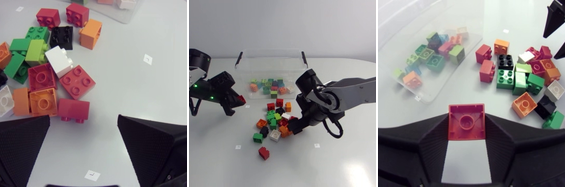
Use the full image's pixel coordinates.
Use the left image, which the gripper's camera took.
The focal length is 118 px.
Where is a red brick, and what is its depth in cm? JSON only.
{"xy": [74, 110], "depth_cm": 11.9}
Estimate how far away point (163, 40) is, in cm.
18.2
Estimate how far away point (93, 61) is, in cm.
16.6
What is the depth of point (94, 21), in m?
0.146
